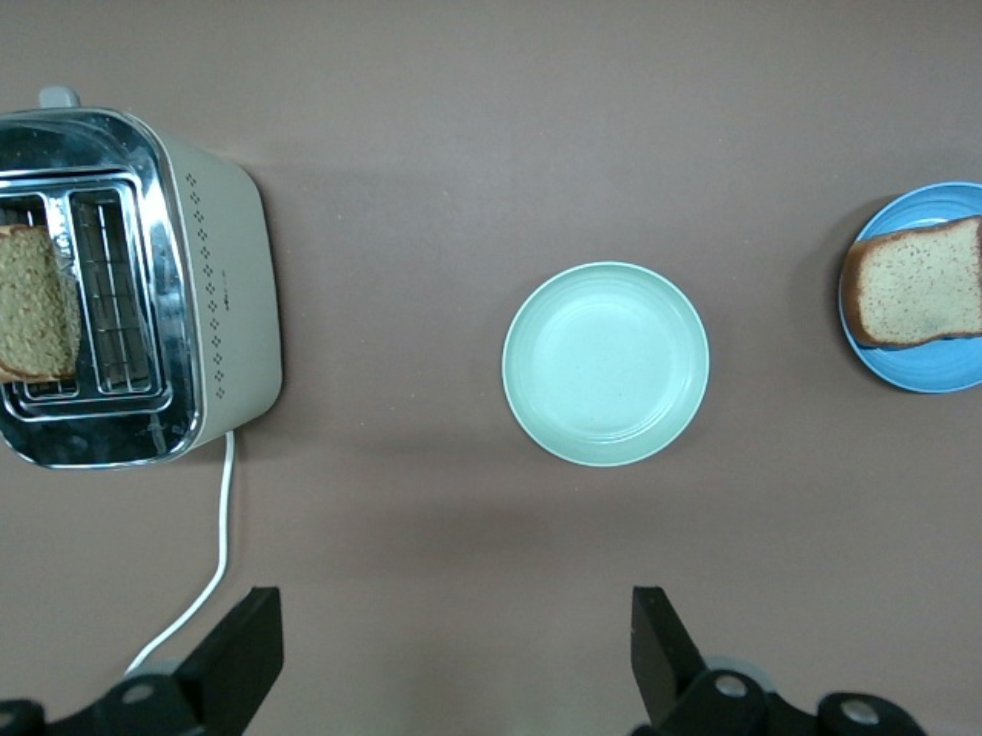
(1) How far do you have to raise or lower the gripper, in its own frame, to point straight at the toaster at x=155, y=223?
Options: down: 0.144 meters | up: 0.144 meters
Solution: up: 0.144 meters
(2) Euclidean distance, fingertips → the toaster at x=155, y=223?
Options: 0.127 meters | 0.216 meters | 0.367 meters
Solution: 0.367 meters
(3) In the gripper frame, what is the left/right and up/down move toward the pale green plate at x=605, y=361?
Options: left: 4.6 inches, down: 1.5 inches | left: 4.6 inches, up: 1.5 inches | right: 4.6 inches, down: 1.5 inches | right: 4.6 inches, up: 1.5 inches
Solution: right: 4.6 inches, up: 1.5 inches
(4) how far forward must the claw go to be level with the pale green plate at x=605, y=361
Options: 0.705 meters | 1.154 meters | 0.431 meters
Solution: 0.431 meters
